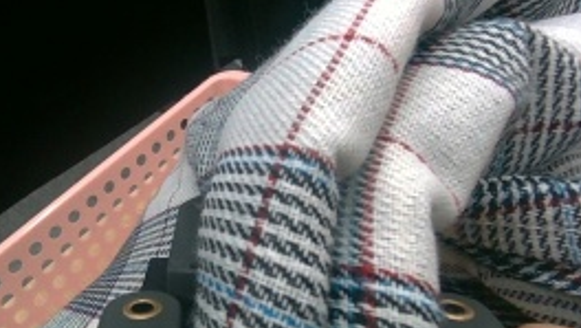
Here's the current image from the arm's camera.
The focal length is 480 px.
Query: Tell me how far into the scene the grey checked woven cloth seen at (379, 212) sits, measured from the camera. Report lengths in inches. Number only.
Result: 2.7
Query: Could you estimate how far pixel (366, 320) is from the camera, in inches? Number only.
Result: 2.4
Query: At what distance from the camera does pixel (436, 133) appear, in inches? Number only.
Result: 3.0
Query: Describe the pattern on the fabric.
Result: plaid check with red lines
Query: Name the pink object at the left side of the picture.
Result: a plastic basket
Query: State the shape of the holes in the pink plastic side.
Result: round
